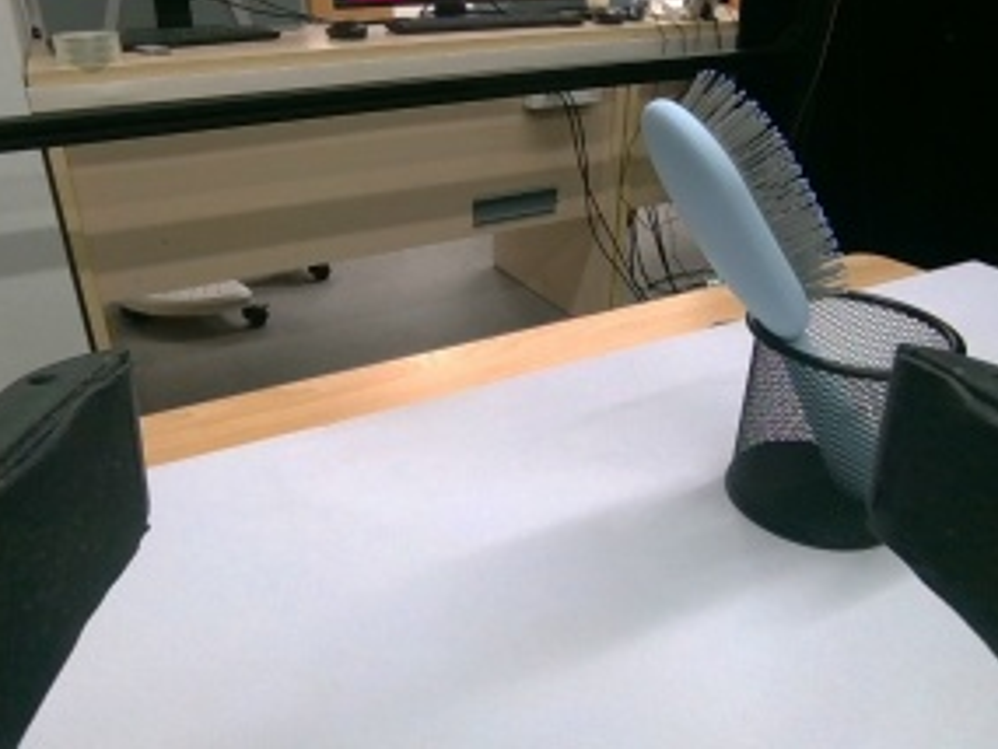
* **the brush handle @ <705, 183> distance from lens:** 28.6 centimetres.
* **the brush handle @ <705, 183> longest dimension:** 11.5 centimetres.
